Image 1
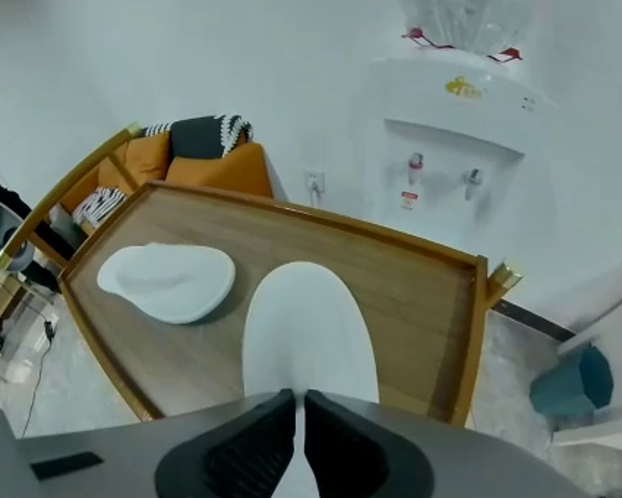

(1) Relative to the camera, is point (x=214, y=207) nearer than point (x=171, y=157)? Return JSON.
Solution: {"result": true}
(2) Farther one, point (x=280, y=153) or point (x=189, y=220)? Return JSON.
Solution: {"result": "point (x=280, y=153)"}
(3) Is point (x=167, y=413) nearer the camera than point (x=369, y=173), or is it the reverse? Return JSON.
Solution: {"result": "point (x=167, y=413)"}
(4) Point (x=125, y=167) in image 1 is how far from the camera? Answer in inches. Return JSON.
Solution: {"result_in": 15.8}
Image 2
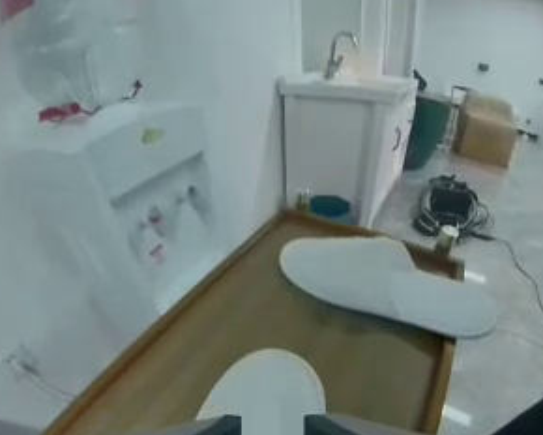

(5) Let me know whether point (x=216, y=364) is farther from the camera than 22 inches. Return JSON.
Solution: {"result": false}
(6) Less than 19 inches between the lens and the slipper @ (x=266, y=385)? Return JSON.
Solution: {"result": true}
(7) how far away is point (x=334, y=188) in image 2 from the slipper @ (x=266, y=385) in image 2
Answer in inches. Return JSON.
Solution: {"result_in": 49.3}
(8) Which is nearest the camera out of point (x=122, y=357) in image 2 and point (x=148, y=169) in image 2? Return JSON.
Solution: {"result": "point (x=122, y=357) in image 2"}
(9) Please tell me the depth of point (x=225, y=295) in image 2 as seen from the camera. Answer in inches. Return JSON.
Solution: {"result_in": 13.4}
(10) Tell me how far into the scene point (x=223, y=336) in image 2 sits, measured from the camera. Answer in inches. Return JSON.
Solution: {"result_in": 11.4}
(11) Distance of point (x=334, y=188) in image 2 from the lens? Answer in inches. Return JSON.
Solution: {"result_in": 55.1}
